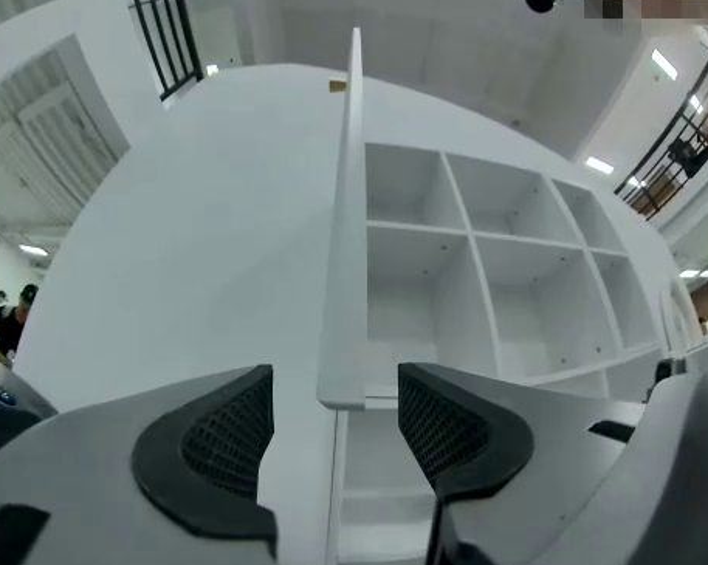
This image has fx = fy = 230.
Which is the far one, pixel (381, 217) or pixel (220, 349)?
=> Pixel (381, 217), it's more distant.
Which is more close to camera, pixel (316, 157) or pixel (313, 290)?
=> Pixel (313, 290) sits closer.
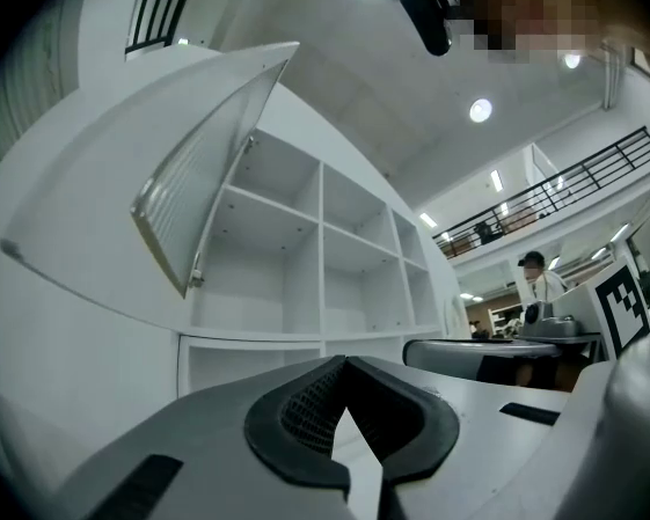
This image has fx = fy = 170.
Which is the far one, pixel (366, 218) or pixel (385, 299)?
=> Pixel (366, 218), it's more distant.
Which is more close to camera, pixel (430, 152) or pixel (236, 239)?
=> Pixel (236, 239) sits closer.
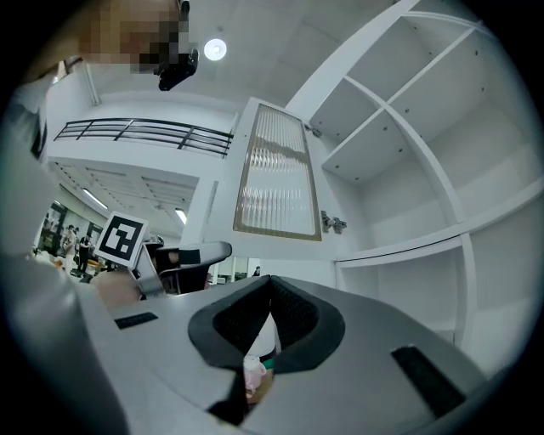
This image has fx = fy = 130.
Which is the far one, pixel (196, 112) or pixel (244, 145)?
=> Pixel (196, 112), it's more distant.
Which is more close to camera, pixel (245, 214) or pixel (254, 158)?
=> Pixel (245, 214) sits closer.
